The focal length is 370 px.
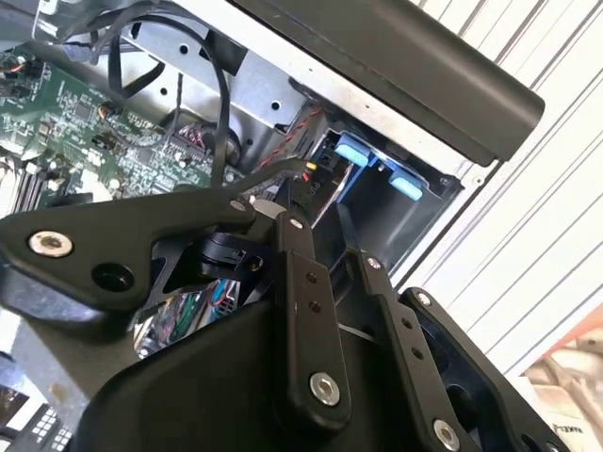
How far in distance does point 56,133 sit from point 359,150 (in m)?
0.276

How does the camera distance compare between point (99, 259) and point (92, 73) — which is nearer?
point (99, 259)

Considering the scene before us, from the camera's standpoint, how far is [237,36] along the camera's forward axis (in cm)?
14.6

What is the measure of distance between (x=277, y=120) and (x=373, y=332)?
16.6 centimetres

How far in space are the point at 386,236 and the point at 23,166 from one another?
0.299 m

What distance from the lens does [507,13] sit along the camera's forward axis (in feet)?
0.938

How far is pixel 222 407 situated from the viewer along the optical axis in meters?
0.061

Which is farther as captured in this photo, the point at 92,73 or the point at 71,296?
the point at 92,73

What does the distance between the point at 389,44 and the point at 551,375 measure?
27.92 inches

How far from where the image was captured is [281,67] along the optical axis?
15.1 cm

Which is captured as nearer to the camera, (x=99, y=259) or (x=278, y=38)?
(x=99, y=259)

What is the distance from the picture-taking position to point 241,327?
0.254ft

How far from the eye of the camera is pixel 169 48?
0.213 m

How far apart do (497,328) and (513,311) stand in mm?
27

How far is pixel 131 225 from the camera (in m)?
0.080

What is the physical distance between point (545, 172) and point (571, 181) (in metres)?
0.027

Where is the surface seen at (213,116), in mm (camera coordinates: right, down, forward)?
(-74, -93, 315)

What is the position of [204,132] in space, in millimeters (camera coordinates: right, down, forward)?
(-78, -76, 302)

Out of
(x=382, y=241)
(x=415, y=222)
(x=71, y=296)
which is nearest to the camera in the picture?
(x=71, y=296)

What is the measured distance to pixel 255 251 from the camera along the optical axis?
10.6cm

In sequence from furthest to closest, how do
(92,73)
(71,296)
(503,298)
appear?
(503,298), (92,73), (71,296)

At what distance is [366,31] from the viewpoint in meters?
0.144

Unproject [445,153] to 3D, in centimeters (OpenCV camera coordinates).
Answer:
(6.3, -3.2, 16.3)
